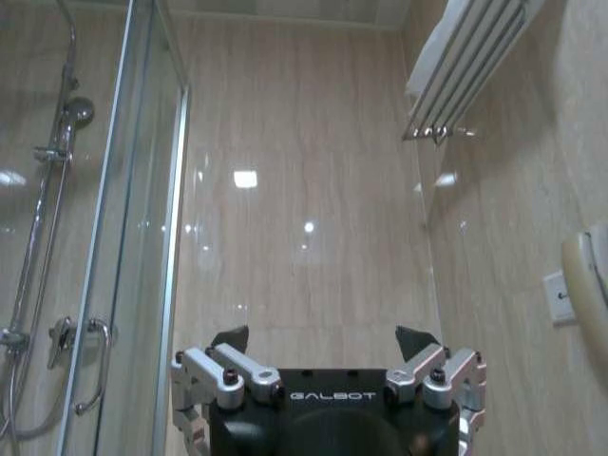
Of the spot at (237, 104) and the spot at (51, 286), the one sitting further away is the spot at (237, 104).
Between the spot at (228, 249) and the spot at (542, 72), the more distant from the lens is the spot at (228, 249).
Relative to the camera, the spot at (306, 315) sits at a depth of one hundred twenty-six centimetres.
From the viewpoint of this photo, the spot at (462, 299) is one hundred fifteen centimetres away.
